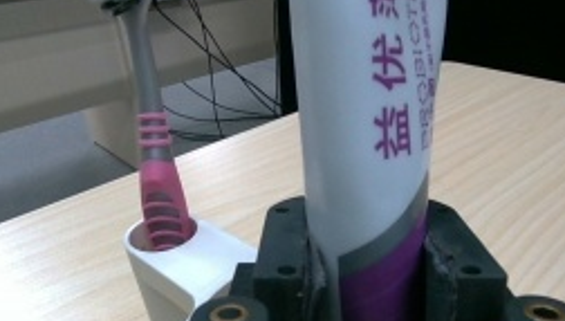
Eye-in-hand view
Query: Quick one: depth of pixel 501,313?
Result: Around 2.7 inches.
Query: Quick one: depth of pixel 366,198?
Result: Around 3.1 inches.
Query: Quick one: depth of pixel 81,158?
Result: Around 80.8 inches.
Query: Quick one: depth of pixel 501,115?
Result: Around 18.0 inches.
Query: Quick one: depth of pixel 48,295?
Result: Around 10.7 inches.
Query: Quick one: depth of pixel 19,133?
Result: Around 91.4 inches.
